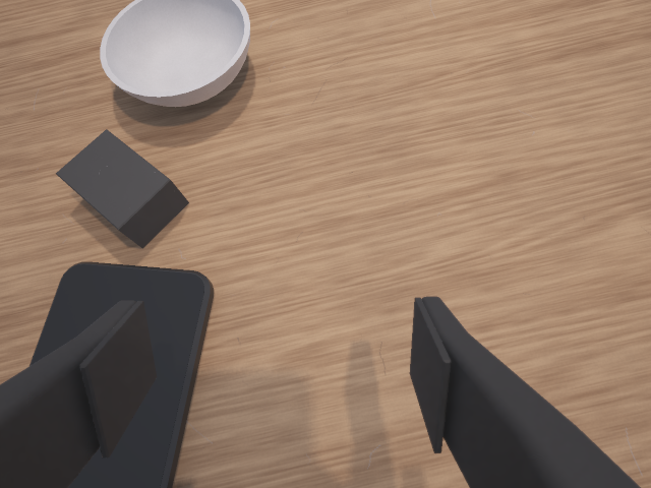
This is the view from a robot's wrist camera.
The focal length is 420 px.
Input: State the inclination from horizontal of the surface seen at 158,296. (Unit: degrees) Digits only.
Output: 0
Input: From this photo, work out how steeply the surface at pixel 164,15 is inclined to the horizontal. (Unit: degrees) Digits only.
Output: 60
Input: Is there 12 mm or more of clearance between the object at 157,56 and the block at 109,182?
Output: Yes
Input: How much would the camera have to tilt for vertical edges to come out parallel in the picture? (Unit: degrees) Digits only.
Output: 67
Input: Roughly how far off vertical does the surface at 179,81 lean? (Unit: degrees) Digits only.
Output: 90
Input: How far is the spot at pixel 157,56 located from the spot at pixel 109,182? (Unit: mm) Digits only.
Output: 96
